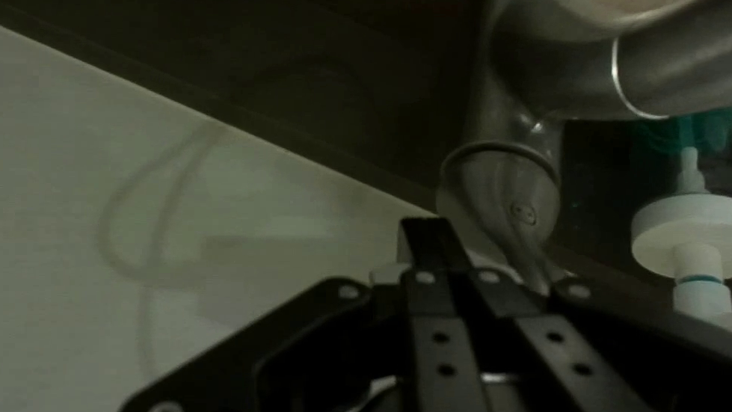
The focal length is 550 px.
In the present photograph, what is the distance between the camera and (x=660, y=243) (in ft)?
0.969

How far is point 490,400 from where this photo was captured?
0.090 m

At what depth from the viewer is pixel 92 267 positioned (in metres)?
0.274

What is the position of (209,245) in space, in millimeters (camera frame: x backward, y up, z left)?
(-299, -22, 87)

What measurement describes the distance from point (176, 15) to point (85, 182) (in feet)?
0.385

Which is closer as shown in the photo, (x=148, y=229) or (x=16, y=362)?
(x=16, y=362)

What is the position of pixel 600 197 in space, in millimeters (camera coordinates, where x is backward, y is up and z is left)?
(-367, 5, -152)

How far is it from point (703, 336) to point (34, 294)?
27.4 centimetres

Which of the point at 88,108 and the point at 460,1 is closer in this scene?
the point at 88,108

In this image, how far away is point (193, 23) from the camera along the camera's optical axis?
1.087ft

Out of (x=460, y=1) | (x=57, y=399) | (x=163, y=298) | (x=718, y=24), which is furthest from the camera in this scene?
(x=460, y=1)

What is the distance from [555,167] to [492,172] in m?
0.028

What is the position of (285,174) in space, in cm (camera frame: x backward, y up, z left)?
(-32.9, 1.9, 4.9)

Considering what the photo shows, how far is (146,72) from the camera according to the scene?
1.036ft

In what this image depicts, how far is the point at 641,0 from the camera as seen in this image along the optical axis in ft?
1.019

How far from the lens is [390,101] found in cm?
35.6

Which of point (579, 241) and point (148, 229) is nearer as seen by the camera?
point (148, 229)

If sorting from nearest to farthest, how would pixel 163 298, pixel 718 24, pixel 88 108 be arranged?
1. pixel 718 24
2. pixel 163 298
3. pixel 88 108

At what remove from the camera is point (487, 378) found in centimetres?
10.0

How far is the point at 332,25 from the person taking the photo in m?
0.362

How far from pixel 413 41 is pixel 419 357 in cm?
30.9

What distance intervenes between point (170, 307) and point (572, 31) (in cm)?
22.3

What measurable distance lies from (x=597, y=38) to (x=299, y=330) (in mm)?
130
